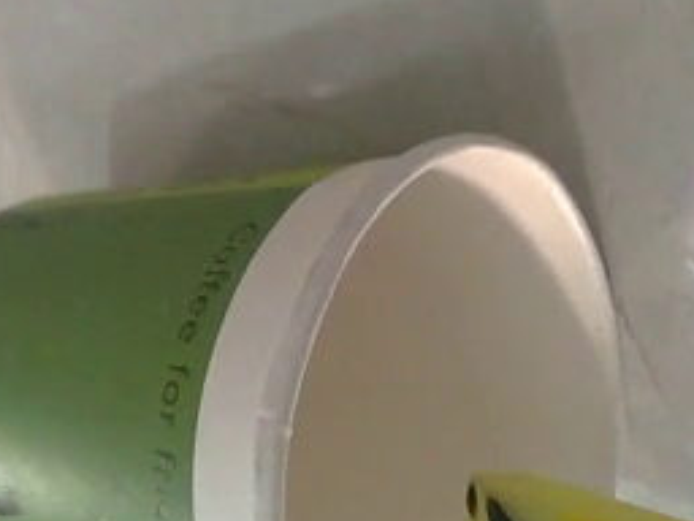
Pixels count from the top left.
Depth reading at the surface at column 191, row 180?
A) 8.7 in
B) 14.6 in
A)
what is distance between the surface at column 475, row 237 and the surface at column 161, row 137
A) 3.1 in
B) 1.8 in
A)
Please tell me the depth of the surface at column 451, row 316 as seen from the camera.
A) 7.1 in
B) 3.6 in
A)
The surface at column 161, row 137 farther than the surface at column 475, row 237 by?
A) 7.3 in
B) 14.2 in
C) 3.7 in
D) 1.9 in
D)
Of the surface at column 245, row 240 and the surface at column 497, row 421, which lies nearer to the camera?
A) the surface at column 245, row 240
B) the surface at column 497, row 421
A)
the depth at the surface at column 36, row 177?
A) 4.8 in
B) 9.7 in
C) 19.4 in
B)
